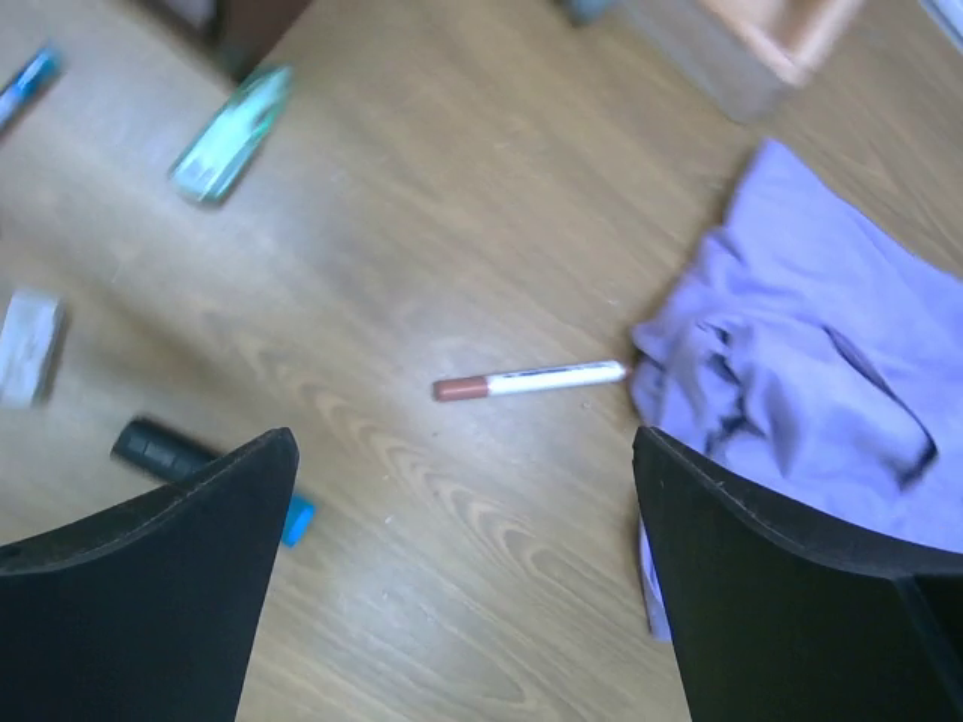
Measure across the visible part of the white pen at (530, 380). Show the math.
Real size ≈ 12.2 cm
Edges: (432, 392), (626, 369)
Size in pixels = sqrt((626 - 432)^2 + (392 - 369)^2) = 195 px
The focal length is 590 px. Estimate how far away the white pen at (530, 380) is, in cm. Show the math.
Depth = focal length * real size / size in pixels = 590 * 12.2 / 195 = 36.9 cm
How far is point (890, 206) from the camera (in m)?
0.443
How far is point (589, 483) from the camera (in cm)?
37.6
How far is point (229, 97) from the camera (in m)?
0.327
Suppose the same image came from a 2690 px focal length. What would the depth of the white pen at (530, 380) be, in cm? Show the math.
Depth = focal length * real size / size in pixels = 2690 * 12.2 / 195 = 168.3 cm
